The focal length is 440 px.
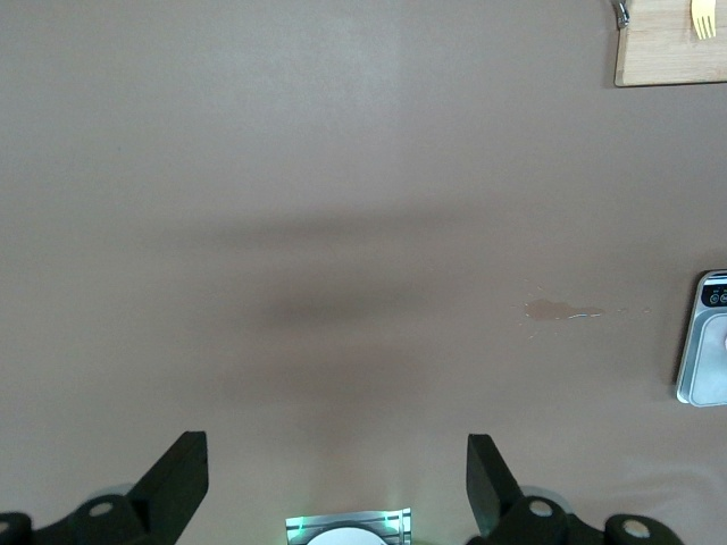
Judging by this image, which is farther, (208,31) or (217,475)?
(217,475)

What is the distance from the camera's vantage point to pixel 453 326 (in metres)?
0.592

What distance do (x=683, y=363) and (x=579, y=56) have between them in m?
0.447

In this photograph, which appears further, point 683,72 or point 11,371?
point 11,371

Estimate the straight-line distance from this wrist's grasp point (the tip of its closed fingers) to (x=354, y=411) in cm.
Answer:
47.8

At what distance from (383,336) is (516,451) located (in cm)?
29.0

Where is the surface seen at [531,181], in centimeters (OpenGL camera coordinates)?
(20.0, 11.7, -53.4)

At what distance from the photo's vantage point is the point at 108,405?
0.593 metres

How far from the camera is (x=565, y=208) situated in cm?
54.9

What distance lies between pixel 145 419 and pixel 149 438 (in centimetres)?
3.3

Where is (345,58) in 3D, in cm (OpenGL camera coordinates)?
(-2.3, 23.8, -47.5)

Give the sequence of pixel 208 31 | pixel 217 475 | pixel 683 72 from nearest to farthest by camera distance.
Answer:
pixel 208 31, pixel 683 72, pixel 217 475

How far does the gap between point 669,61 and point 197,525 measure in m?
0.889

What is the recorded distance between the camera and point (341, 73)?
47.9 cm

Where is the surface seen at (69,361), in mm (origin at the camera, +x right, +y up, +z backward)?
(-386, -110, -567)

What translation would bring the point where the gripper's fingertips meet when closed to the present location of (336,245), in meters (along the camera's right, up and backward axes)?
(-0.027, 0.101, -0.379)

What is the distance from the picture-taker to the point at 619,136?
0.524m

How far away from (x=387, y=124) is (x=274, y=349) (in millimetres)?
318

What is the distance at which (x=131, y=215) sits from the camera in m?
0.513

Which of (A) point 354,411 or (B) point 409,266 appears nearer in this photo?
(B) point 409,266

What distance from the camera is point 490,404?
25.11 inches

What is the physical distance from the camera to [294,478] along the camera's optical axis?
0.657 meters

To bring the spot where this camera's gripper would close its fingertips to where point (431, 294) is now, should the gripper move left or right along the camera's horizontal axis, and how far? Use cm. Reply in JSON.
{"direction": "right", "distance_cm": 9.4}

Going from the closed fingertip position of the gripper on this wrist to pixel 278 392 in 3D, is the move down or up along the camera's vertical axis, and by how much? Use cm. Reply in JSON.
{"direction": "down", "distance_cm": 9.6}

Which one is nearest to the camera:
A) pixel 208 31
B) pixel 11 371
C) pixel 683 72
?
pixel 208 31

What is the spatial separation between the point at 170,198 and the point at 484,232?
14.92 inches

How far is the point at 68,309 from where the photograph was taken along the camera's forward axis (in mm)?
544
